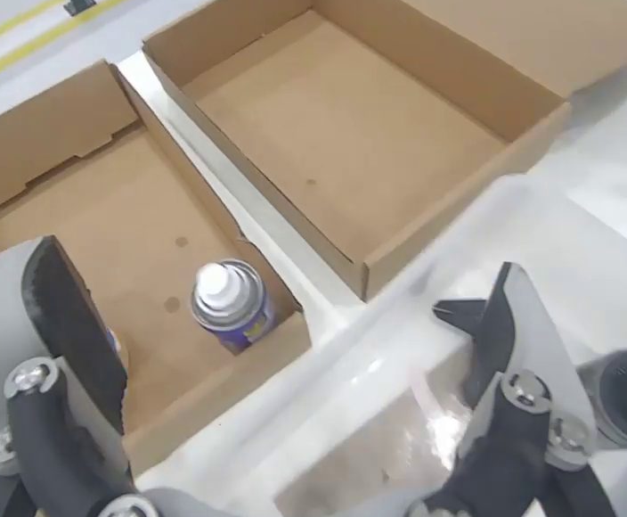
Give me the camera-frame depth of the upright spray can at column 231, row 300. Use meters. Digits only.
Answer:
0.227
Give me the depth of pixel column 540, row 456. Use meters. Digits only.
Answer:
0.078
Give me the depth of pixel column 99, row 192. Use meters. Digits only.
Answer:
0.392
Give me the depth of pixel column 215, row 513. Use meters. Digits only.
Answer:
0.063
